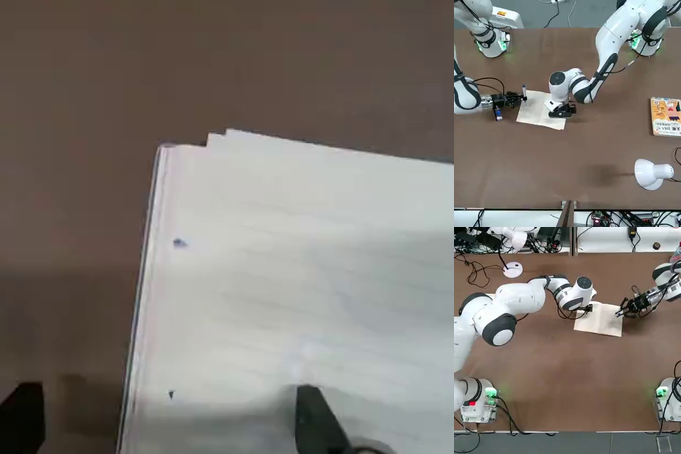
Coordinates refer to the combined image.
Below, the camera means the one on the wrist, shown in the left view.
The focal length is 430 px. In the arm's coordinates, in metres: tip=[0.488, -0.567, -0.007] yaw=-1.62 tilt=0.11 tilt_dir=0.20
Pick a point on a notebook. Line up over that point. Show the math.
Notebook: at (339, 302)
Where the gripper would land: (172, 391)
Error right in the picture: about 0.056 m
Error up in the picture: about 0.034 m
Picture right, in the arm's axes = (cos(yaw), sin(yaw)) = (cos(-1.62), sin(-1.62)) = (-0.049, -0.999)
Picture up, in the arm's axes = (-sin(yaw), cos(yaw)) = (0.999, -0.049)
Move = error right * picture right + error up * picture up = 0.056 * (-0.049, -0.999) + 0.034 * (0.999, -0.049) = (0.031, -0.058) m
Target = tip + move = (0.488, -0.567) + (0.031, -0.058) = (0.519, -0.625) m
Length of the move = sqrt(0.031^2 + (-0.058)^2) = 0.066 m
Lined up before moving (within 0.02 m)? 0.066 >= 0.02, so no
